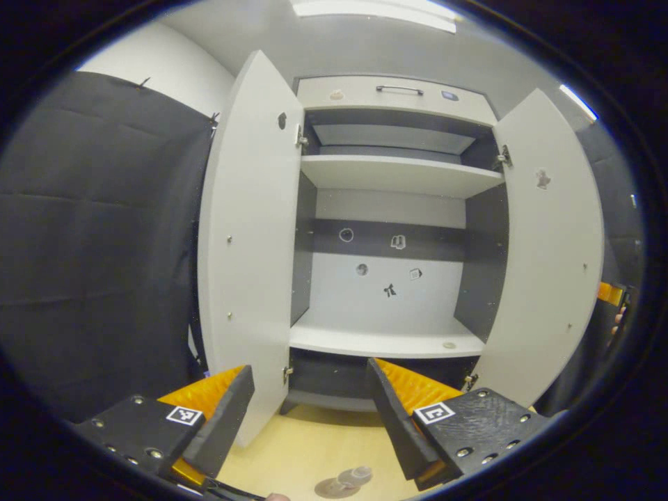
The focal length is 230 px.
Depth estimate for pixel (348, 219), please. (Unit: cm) 69.6 cm
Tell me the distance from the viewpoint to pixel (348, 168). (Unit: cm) 45.4 cm
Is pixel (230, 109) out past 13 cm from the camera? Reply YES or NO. YES
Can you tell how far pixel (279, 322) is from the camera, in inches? 15.5 in
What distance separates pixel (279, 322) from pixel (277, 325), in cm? 0.9 cm
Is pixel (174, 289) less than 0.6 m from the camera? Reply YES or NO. NO
